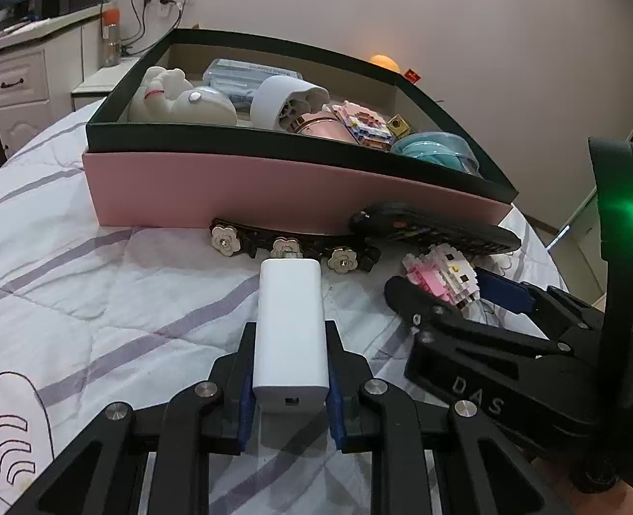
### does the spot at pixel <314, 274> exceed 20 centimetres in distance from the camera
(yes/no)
No

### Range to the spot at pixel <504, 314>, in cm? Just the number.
18.6

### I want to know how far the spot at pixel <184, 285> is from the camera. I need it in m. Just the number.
0.123

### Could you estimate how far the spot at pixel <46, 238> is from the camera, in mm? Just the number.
104

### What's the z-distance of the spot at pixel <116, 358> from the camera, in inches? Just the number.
3.6

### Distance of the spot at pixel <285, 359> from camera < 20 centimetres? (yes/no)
Yes

